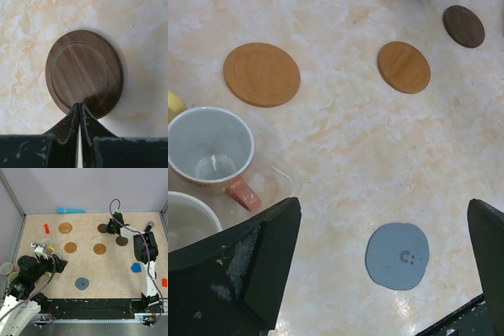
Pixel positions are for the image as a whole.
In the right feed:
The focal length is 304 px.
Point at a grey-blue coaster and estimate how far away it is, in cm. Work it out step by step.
Position in the image: (398, 255)
Edges: (388, 289), (405, 223)
Span in the image = √((405 - 388)² + (289 - 223)²) = 68 px
Real span ≈ 8.2 cm
Depth = focal length × real span / span in the image = 304 × 8.2 / 68 = 36.7 cm
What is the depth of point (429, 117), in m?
0.466
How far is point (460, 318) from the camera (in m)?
0.386
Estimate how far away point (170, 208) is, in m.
0.240
